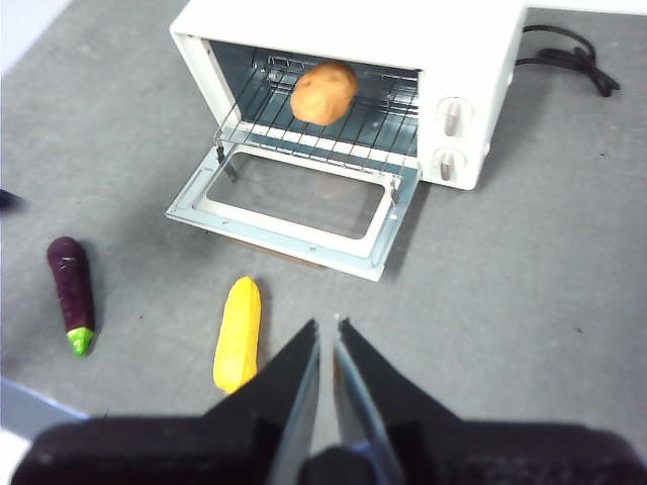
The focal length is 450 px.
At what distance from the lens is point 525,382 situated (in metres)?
0.472

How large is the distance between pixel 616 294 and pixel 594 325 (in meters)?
0.046

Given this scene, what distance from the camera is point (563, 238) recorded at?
54.3 cm

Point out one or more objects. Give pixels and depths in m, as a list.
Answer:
- oven [404, 30]: 0.452 m
- table [525, 292]: 0.518 m
- corn [237, 335]: 0.499 m
- purple eggplant [72, 292]: 0.566 m
- potato [324, 93]: 0.518 m

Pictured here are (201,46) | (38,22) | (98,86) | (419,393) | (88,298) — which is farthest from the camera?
(38,22)

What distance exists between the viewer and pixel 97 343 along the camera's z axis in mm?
562

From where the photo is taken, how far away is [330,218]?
60.6 cm

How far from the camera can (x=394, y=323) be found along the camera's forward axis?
20.54 inches

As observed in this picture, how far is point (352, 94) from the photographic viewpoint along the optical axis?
53.6 centimetres

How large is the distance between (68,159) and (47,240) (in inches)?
5.94

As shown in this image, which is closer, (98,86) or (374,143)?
(374,143)

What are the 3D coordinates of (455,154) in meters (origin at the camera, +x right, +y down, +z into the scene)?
(0.139, -0.098, 0.512)

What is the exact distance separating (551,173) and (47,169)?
744 millimetres

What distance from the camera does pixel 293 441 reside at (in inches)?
3.23

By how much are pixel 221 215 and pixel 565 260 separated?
415 mm

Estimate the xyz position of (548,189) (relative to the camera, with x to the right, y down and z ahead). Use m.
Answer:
(0.274, -0.065, 0.579)

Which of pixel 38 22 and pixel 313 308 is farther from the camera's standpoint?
pixel 38 22

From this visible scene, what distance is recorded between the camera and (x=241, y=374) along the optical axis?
480 millimetres
